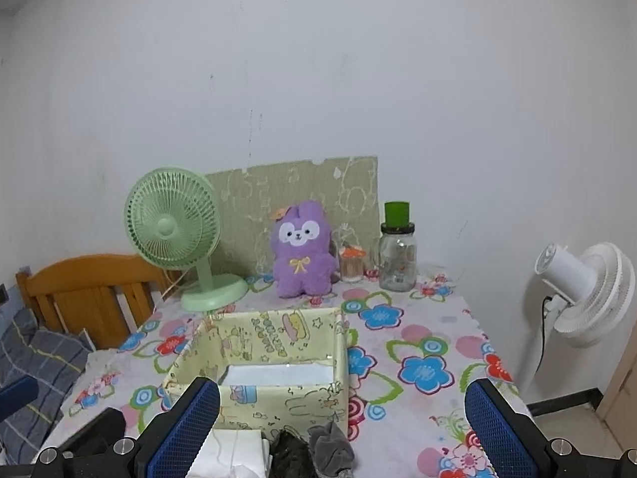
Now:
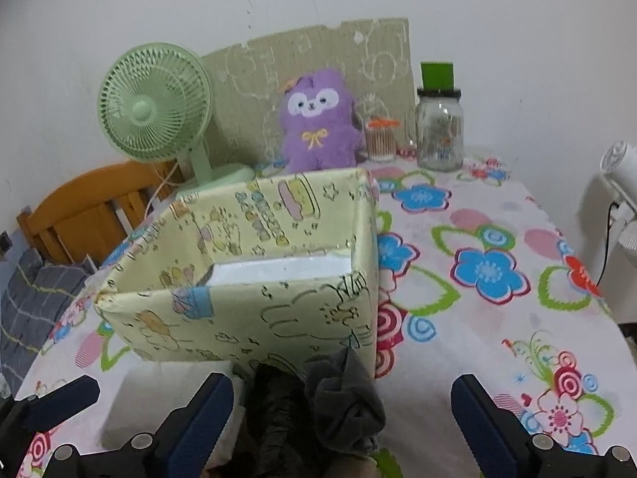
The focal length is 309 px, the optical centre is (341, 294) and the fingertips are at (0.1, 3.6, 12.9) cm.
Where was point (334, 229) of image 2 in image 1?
[318, 347]
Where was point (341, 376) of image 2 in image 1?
[329, 436]
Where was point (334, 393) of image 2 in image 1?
[327, 442]
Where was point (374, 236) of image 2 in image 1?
[346, 357]
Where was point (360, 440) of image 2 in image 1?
[341, 468]
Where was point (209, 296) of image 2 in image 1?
[256, 391]
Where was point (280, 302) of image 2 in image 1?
[297, 396]
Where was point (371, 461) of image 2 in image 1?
out of view
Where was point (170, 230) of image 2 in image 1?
[204, 339]
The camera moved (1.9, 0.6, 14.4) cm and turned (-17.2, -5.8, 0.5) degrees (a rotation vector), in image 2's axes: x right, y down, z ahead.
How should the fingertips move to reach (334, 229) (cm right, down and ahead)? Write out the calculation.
Match in image 1: (318, 347)
Lens distortion: too large to triangulate
Estimated depth ≈ 28.5 cm
Right of the camera ≈ -0.7 cm
Down from the camera ≈ -6.2 cm
From the fingertips = (right, down, depth) - fingertips = (-0.7, -6.2, 28.5) - (0.1, 3.6, 12.9) = (-0.8, -9.8, 15.6) cm
If I closed now, would that point be between the fingertips? no
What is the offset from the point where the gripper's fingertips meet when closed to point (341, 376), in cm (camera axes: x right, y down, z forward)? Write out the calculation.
Match in image 1: (329, 436)
Lens distortion: too large to triangulate
Estimated depth ≈ 15.7 cm
Right of the camera = (x - centre x) × depth / focal length = (341 - 341) × 15.7 / 309 = 0.0 cm
Down from the camera = (y - centre y) × depth / focal length = (376 - 294) × 15.7 / 309 = 4.2 cm
From the fingertips = (right, down, depth) - fingertips = (0.0, 4.2, 15.7) - (0.1, 3.6, 12.9) = (-0.1, 0.6, 2.8) cm
If I closed now, would that point be between the fingertips? no
